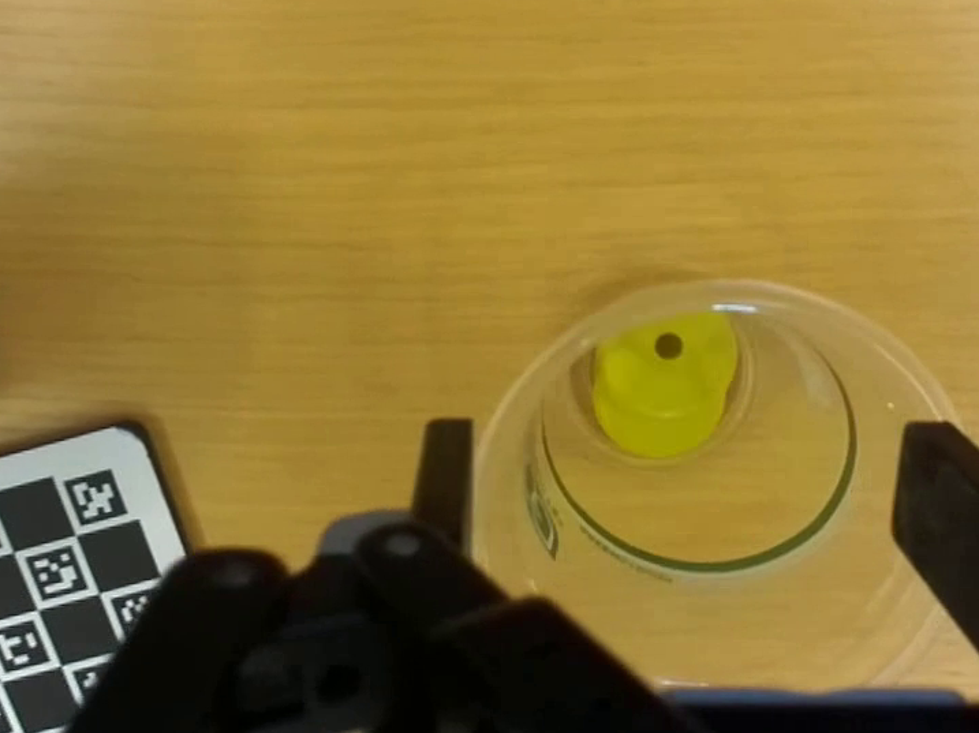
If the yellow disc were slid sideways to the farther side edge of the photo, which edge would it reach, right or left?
left
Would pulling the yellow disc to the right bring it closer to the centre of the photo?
no
